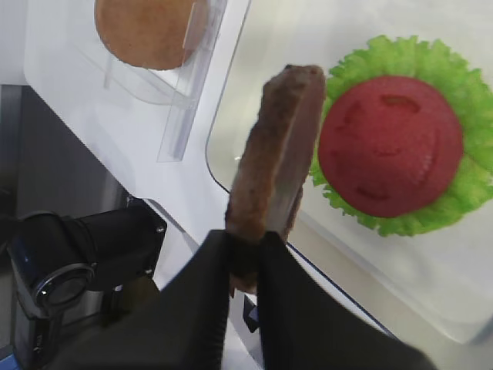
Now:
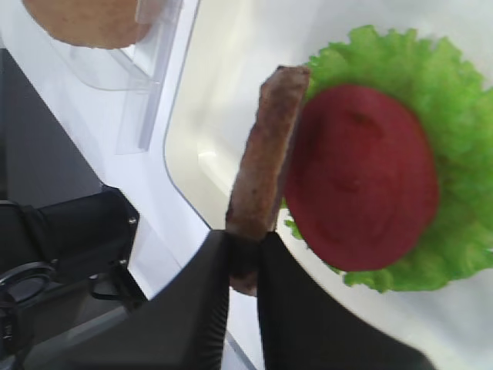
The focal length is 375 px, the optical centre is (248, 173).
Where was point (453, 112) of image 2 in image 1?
[450, 89]
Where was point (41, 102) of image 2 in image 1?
[65, 131]
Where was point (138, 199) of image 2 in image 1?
[169, 205]
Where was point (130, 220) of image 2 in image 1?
[158, 229]
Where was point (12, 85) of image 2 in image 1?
[32, 118]
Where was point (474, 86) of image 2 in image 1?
[462, 69]
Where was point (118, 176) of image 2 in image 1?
[148, 187]
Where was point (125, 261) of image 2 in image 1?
[151, 271]
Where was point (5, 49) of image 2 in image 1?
[27, 86]
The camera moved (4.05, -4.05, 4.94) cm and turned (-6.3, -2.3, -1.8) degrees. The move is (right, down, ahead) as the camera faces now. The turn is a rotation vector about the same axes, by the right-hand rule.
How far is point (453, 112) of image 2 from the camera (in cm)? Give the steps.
Same point in image 1: (450, 89)
Lens distortion: small
With the camera's turn undone = (450, 89) rotated by (6.3, 2.3, 1.8) degrees = (480, 49)
Parallax in y = 49 − 112 = -63 px
Pixels from centre = 49 − 173 = -124 px
Depth = (focal length × move down − pixels from centre × move ahead) ÷ parallax = (375 × (-4.05) − (-124) × 4.94) ÷ (-63) = (-1518.75 − (-612.56)) ÷ (-63) = -906.19 ÷ (-63) = 14.4 cm
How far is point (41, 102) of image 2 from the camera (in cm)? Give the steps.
Same point in image 1: (65, 131)
Lens distortion: small
With the camera's turn undone = (65, 131) rotated by (6.3, 2.3, 1.8) degrees = (82, 84)
Parallax in x = 82 − 41 = 41 px
Pixels from centre = 82 − 248 = -166 px
Depth = (focal length × move right − pixels from centre × move ahead) ÷ parallax = (375 × 4.05 − (-166) × 4.94) ÷ 41 = (1518.75 − (-820.04)) ÷ 41 = 2338.79 ÷ 41 = 57.0 cm
